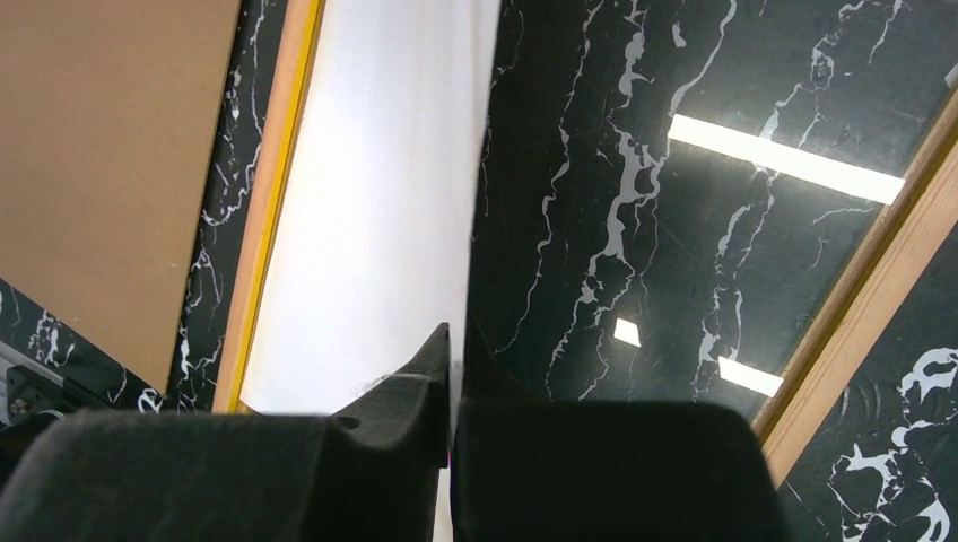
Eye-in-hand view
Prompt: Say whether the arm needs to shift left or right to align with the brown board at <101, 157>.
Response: Left.

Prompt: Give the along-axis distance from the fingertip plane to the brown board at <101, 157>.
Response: 23.5cm.

